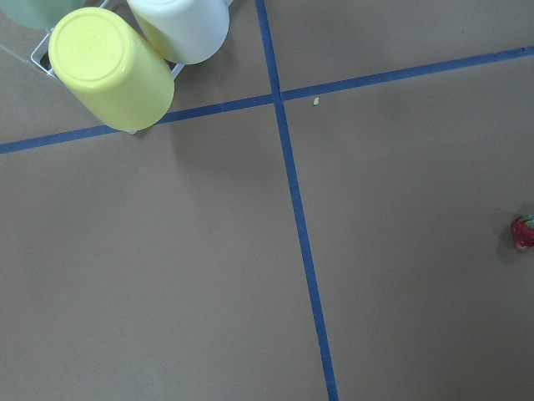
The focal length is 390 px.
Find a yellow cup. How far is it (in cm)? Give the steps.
Position in the image: (112, 70)
Opposite edges: (61, 20), (159, 118)
Span in the image = sqrt((159 - 61)^2 + (118 - 20)^2) = 139 px
True span ≈ 9.6 cm
Distance from the camera = focal length * true span / span in the image = 390 * 9.6 / 139 = 26.9 cm
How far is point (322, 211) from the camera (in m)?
0.406
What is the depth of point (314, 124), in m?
0.409
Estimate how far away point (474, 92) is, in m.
0.407
